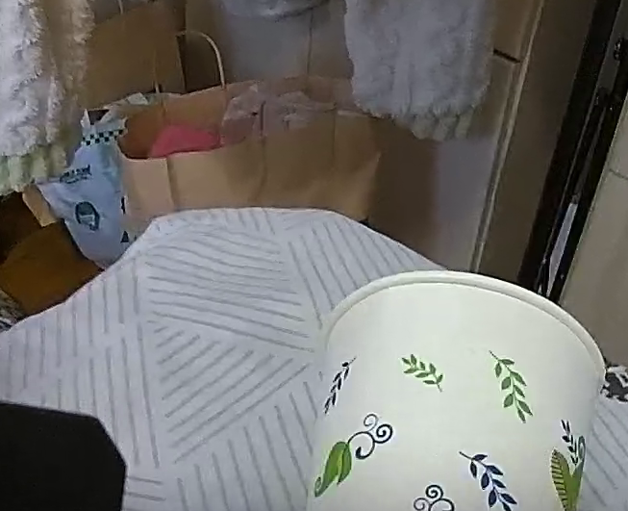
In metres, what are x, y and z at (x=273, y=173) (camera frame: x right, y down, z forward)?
(-0.048, -0.096, 0.832)

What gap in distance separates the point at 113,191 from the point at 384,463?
0.93m

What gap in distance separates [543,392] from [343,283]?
131mm

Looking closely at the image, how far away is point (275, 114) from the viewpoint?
84.0cm

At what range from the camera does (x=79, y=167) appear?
0.99 meters

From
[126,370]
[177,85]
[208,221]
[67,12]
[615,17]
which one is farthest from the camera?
[177,85]

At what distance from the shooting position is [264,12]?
1098mm

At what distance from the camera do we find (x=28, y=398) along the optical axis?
0.21 m

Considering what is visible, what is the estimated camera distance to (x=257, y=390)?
0.21 metres

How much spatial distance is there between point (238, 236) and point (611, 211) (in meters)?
0.58

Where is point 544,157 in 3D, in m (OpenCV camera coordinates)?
(0.327, -0.149, 0.995)

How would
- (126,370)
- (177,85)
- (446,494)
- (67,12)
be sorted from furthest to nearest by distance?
(177,85)
(67,12)
(126,370)
(446,494)

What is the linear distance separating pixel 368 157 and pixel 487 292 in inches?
30.24

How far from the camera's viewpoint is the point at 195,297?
0.24 meters

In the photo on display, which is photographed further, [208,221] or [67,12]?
[67,12]

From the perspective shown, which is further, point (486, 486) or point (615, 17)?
point (615, 17)

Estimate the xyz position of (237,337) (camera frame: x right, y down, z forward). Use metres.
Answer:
(-0.025, 0.026, 0.230)

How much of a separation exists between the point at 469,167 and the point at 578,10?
27.0cm

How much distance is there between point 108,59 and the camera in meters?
1.12

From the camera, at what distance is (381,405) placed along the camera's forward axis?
0.417 ft

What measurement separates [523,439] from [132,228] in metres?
0.82

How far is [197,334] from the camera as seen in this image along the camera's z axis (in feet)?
0.76

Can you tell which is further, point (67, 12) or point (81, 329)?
point (67, 12)
